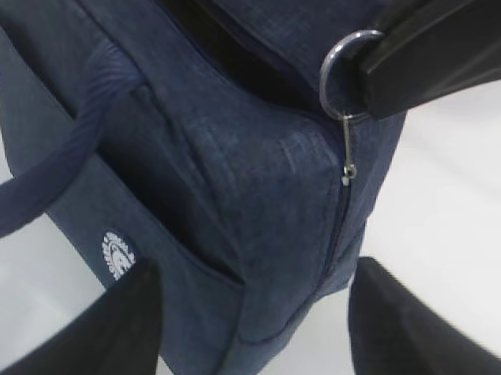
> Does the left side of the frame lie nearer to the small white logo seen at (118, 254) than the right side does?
yes
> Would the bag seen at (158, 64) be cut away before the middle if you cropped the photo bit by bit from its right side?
no
